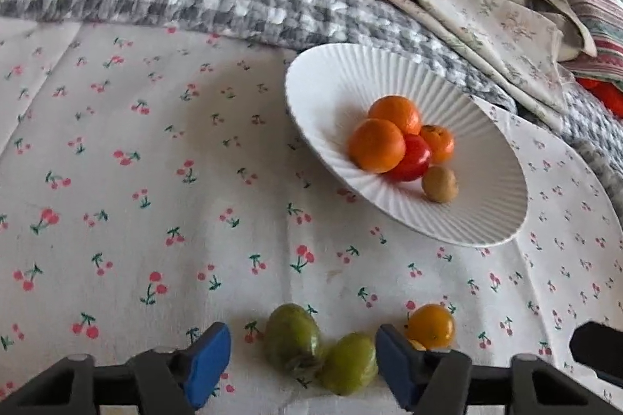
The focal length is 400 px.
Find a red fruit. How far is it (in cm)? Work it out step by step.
Pixel: (412, 160)
Edges: (400, 182), (423, 138)
Span in pixels = sqrt((423 - 400)^2 + (182 - 138)^2) = 50 px
Actual span: about 3.7 cm
Depth = focal length * actual span / span in pixels = 400 * 3.7 / 50 = 29.6 cm
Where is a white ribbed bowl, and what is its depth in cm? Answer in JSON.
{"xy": [486, 205], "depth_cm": 28.6}
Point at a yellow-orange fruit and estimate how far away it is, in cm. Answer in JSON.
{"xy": [431, 325], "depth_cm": 21.3}
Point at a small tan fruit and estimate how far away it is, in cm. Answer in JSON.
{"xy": [439, 184], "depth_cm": 26.9}
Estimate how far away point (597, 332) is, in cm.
13.8
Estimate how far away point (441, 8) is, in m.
0.40
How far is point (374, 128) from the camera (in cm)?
25.2
